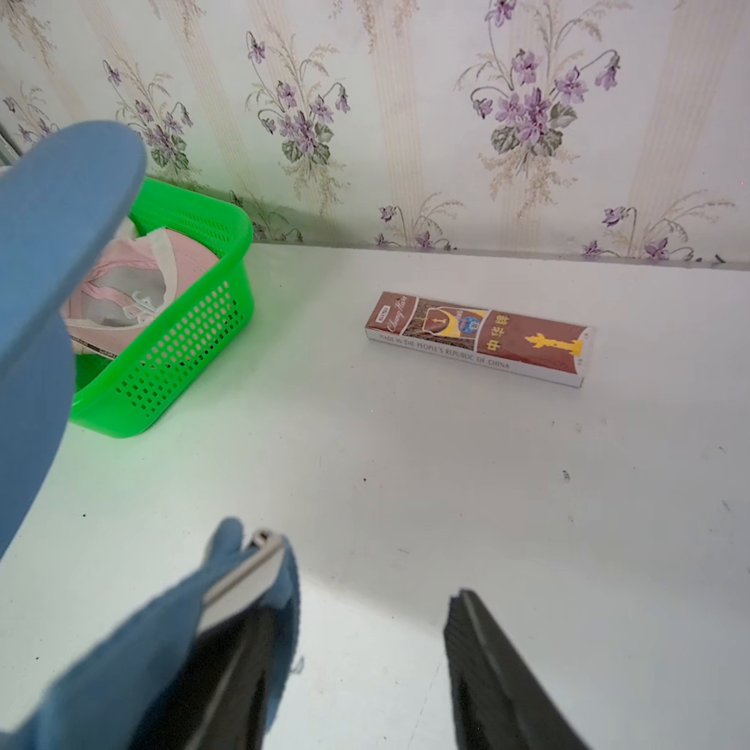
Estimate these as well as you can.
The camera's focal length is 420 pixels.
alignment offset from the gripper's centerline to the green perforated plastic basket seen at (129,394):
left: 0.20m, then down: 0.09m
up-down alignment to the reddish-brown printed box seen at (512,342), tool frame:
down: 0.05m
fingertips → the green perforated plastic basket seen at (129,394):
0.34m
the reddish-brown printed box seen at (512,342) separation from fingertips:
0.30m
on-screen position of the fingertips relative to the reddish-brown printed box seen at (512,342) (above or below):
below
